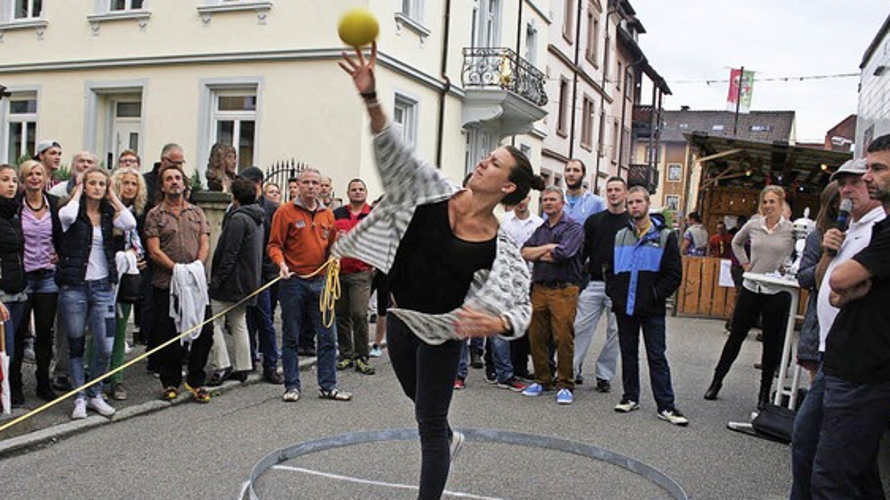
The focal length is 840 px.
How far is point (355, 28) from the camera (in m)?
3.830
